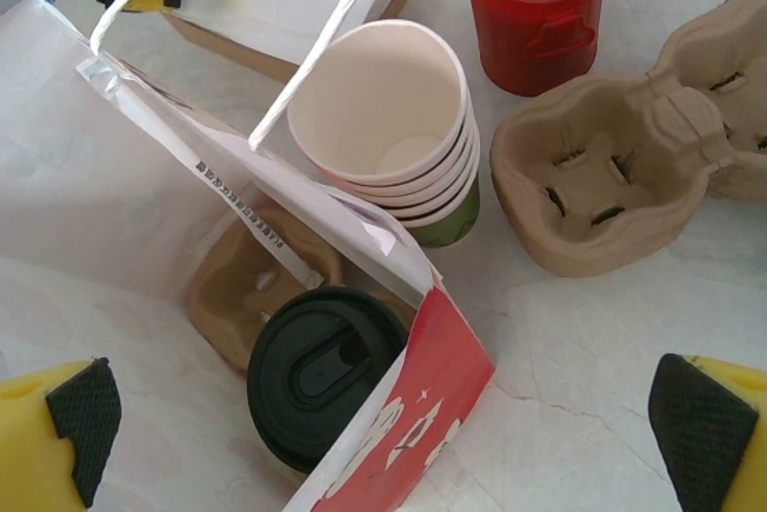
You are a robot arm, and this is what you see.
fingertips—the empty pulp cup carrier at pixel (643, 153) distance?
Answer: ~11.0 inches
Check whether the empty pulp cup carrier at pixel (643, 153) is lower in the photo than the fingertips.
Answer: no
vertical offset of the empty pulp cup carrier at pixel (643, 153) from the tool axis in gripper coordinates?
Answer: 2.1 inches down
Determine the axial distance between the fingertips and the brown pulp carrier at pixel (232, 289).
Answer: ~10.4 inches
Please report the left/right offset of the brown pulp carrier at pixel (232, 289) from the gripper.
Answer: 4.3 inches to the left
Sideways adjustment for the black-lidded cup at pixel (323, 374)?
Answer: 1.0 inches to the left
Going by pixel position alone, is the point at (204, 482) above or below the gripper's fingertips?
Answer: below
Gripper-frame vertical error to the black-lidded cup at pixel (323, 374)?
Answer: 4.9 inches down
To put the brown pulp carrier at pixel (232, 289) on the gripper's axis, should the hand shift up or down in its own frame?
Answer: down
